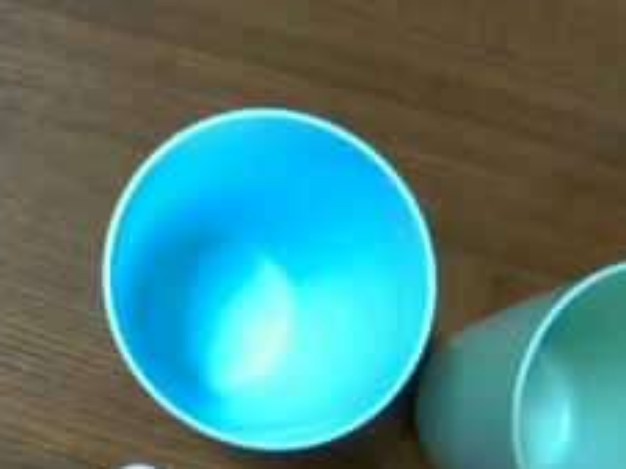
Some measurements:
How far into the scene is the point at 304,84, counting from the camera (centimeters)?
Around 30.5 centimeters.

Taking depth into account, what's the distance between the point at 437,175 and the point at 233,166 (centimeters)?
Around 10.0 centimeters.

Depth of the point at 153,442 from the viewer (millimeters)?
Around 270 millimeters.

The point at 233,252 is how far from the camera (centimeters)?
Around 28.1 centimeters.

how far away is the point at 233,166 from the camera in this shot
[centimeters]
Around 23.3 centimeters.

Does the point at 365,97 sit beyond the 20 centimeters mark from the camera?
Yes.

